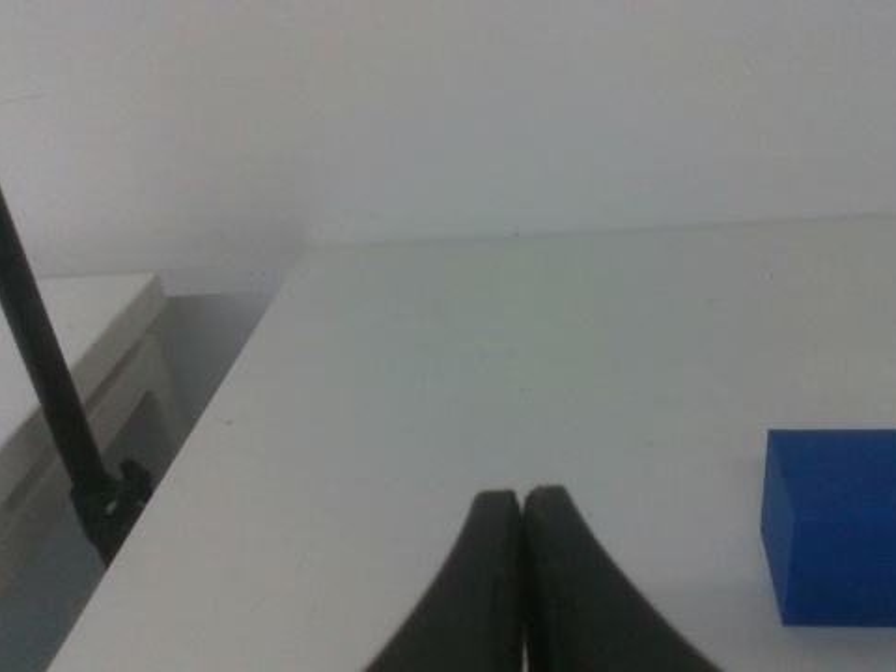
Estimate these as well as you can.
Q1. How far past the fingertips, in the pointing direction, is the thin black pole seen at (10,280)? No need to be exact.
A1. About 29 centimetres along the axis.

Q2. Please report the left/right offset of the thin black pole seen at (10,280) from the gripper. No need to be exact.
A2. 24 centimetres to the left or so.

